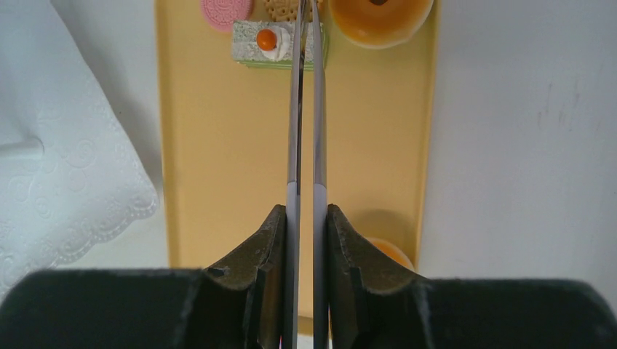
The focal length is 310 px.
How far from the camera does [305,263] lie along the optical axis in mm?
269

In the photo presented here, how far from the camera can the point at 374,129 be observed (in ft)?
0.79

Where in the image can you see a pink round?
(227,11)

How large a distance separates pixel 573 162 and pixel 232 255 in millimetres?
245

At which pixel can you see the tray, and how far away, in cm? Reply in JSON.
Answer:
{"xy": [219, 145], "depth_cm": 27.2}

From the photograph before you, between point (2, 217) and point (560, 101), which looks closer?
point (560, 101)

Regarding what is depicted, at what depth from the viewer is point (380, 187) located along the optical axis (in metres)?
0.25

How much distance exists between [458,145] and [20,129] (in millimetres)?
412

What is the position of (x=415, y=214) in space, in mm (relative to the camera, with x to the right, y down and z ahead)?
(82, 32, 246)

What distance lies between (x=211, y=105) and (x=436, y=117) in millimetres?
182

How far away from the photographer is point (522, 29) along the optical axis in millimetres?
210

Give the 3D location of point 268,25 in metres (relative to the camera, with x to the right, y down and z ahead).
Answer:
(-0.029, -0.099, 0.209)

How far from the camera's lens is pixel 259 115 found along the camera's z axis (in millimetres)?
259

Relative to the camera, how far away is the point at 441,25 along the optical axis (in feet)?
0.72

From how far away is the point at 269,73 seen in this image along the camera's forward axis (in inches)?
9.91

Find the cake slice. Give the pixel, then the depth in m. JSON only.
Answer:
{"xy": [265, 43], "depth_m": 0.205}

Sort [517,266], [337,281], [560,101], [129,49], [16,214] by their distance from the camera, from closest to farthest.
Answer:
[337,281] → [560,101] → [517,266] → [129,49] → [16,214]

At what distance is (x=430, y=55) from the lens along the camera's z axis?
22.3 centimetres

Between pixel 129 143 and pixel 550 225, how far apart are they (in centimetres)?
34.6
